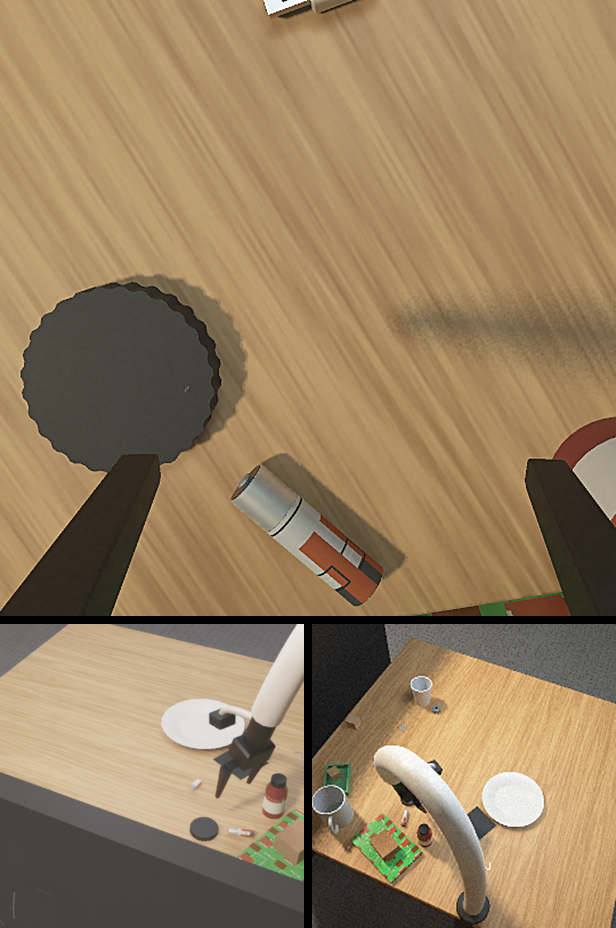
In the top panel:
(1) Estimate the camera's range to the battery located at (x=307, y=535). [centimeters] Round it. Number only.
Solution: 20
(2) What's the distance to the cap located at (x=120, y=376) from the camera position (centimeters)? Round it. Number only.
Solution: 20
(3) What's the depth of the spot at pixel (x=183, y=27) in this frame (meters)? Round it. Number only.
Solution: 0.19
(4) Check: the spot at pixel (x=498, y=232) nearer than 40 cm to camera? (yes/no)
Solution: yes
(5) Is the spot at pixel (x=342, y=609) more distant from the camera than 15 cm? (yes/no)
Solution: yes
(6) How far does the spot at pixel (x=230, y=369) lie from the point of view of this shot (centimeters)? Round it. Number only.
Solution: 21
